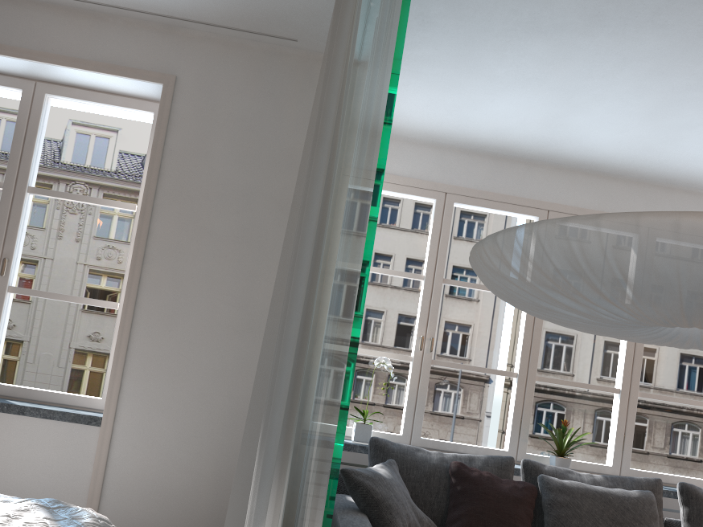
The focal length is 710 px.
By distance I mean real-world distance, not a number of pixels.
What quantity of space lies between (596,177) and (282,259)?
3.51 meters

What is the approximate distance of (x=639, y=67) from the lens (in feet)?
11.0

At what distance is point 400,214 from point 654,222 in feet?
199

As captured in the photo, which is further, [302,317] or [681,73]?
[681,73]

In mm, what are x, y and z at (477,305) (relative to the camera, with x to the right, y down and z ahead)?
(10366, 3486, 58359)

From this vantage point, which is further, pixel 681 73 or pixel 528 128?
pixel 528 128

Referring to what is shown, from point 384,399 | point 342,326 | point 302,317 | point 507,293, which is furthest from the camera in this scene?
point 384,399

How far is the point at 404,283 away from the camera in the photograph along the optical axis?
199ft

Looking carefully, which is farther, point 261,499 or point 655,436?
point 655,436

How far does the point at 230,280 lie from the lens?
11.6ft

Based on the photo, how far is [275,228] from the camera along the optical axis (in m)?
3.59

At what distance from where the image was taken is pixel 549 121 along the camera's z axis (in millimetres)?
4110

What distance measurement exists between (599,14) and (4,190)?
2.99 metres

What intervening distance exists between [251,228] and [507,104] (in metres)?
1.58

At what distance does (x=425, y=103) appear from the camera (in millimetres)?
4135

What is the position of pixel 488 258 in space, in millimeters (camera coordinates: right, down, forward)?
(414, -15, 2150)

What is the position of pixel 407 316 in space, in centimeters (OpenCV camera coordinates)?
(474, 448, 6009)

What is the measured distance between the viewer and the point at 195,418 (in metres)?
3.41

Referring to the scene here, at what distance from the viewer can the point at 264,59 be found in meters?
3.73

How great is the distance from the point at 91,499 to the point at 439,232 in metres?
2.60

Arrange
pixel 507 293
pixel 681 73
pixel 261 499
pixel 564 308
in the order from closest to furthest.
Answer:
1. pixel 261 499
2. pixel 564 308
3. pixel 507 293
4. pixel 681 73

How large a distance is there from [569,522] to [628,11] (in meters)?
2.42

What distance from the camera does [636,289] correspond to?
182cm
